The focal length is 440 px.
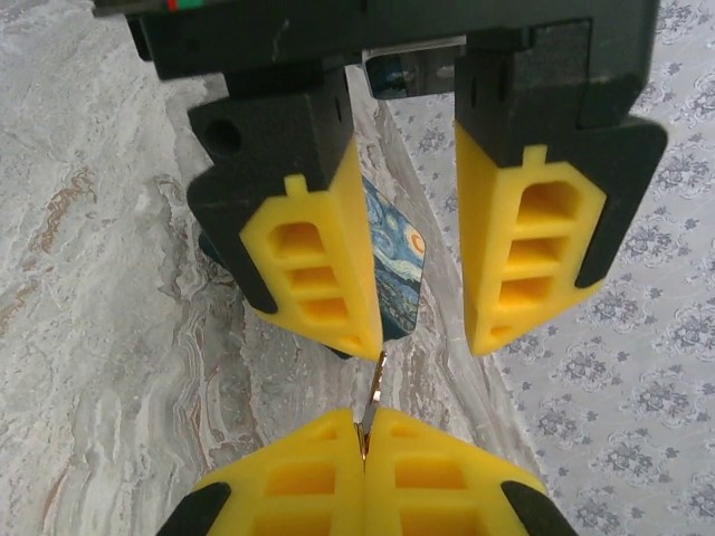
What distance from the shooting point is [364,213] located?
11.6 cm

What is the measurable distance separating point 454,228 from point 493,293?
0.606 m

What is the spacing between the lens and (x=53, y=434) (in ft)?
0.710

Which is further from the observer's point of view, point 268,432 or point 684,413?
point 684,413

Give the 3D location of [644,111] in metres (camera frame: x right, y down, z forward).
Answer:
(0.351, -0.194, 0.532)

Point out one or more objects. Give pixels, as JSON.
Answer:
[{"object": "key", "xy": [369, 408]}]

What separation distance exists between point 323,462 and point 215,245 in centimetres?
4.4

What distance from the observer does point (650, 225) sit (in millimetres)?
523

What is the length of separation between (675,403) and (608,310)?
12.5 cm

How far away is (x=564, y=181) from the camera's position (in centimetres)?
7.4

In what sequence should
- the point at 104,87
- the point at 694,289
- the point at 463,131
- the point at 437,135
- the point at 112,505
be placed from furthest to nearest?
the point at 437,135, the point at 694,289, the point at 104,87, the point at 112,505, the point at 463,131

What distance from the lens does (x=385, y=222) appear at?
398 millimetres

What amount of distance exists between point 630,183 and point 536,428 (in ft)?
1.989

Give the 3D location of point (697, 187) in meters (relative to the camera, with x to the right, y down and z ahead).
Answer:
(0.389, -0.094, 0.496)

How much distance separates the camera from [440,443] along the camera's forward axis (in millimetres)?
75

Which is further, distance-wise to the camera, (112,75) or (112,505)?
(112,75)

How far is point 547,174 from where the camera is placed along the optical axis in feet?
0.235

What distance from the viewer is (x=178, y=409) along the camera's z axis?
26.6cm
